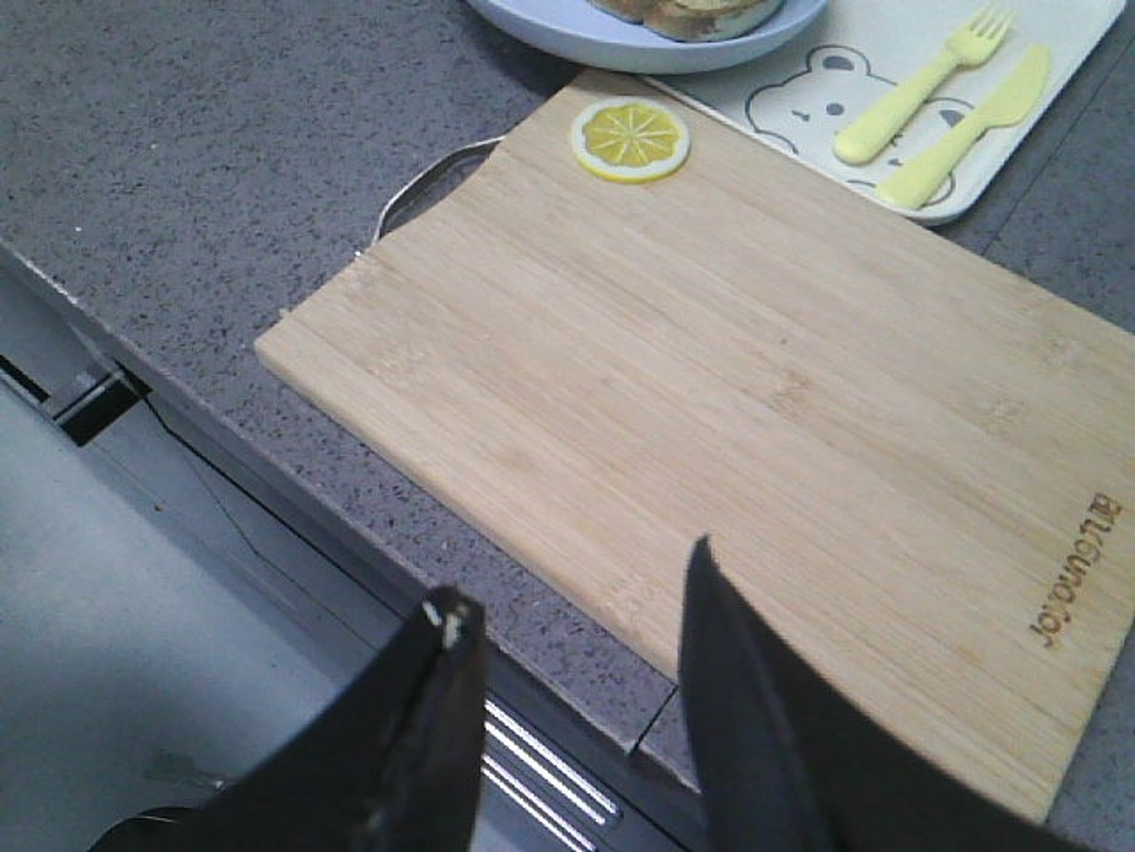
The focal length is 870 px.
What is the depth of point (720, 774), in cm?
9.4
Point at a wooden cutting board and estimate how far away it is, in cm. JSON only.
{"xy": [727, 350], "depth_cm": 36.5}
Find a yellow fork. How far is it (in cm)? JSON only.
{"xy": [979, 36], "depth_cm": 49.3}
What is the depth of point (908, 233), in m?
0.402
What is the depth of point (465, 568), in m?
0.327
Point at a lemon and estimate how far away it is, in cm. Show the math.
Pixel: (628, 141)
Endpoints: (571, 140), (688, 140)
Size in pixels = 688 − 571 = 117 px
Physical size ≈ 5.7 cm
Distance = focal length × physical size ÷ size in pixels = 870 × 5.7 ÷ 117 = 42.4 cm
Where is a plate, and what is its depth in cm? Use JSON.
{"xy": [573, 31], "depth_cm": 41.7}
